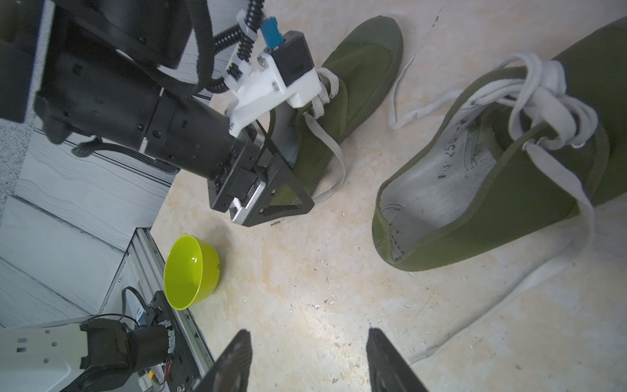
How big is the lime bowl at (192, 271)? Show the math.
Physical size ≈ 11.0 cm
Edges: (174, 308), (205, 242)
Apparent size = sqrt((205 - 174)^2 + (308 - 242)^2) = 73 px
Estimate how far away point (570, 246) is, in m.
0.17
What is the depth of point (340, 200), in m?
0.29
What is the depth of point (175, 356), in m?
0.39
